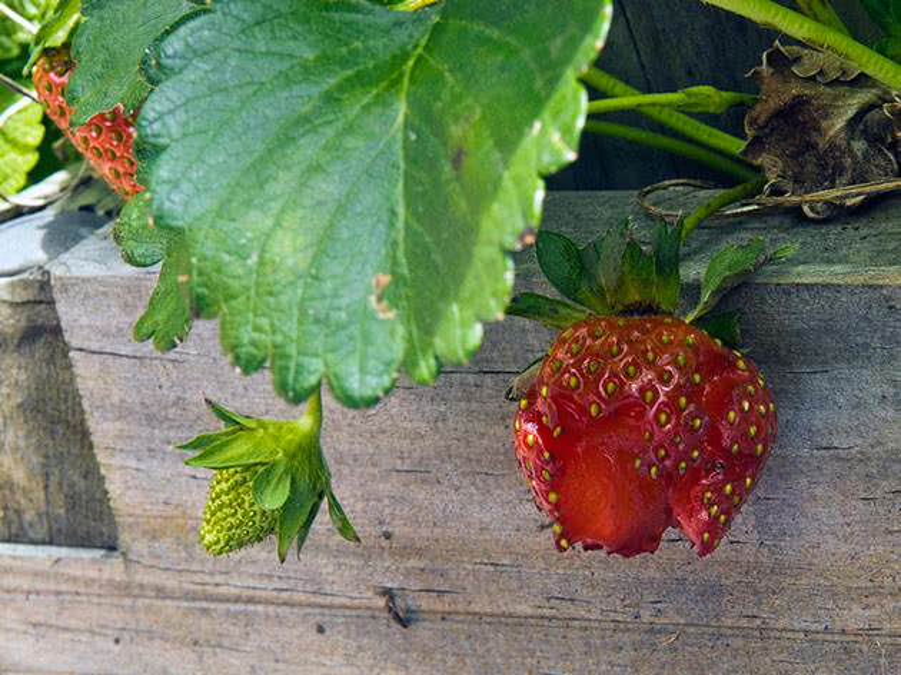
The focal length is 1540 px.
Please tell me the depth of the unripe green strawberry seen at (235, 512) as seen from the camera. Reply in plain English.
Its depth is about 0.197 m.

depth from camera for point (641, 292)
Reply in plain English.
That's 0.192 m.

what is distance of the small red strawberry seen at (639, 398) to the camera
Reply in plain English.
Maybe 0.184 m.

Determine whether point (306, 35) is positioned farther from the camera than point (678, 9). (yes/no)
no

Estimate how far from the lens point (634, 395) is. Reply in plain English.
Approximately 0.184 m.

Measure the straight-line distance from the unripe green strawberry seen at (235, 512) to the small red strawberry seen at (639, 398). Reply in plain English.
0.054 m or so.

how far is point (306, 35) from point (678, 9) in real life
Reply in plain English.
About 0.084 m apart.

